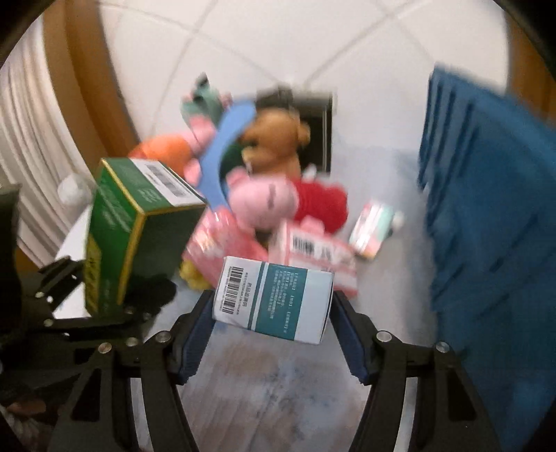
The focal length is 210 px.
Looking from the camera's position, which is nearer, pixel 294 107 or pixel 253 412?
pixel 253 412

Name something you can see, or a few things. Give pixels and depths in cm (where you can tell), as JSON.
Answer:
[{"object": "blue plastic bin", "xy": [486, 226]}, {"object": "pink box", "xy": [312, 247], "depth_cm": 25.5}, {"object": "black basket", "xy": [323, 139], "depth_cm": 42.7}]

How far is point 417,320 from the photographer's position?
26.0 centimetres

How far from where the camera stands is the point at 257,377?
24.8cm

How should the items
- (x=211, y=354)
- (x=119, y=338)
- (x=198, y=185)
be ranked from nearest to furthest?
1. (x=119, y=338)
2. (x=211, y=354)
3. (x=198, y=185)

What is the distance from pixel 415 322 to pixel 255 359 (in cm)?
24.9

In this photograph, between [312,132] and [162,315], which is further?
[312,132]

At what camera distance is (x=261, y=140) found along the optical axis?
329 mm

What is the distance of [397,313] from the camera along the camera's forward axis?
27.3 cm

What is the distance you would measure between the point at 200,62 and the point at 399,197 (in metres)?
0.717

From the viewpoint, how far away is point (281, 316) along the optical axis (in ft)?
0.326

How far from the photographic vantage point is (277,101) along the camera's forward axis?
0.388 meters

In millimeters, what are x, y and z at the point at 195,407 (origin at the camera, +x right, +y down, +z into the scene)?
(-112, 241, 216)

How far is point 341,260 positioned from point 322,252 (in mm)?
30

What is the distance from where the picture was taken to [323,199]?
1.035 feet

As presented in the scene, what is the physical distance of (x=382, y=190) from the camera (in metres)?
0.452

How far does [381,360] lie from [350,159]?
1.886ft

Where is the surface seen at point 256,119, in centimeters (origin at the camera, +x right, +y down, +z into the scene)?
(-2.9, -19.4, 31.4)
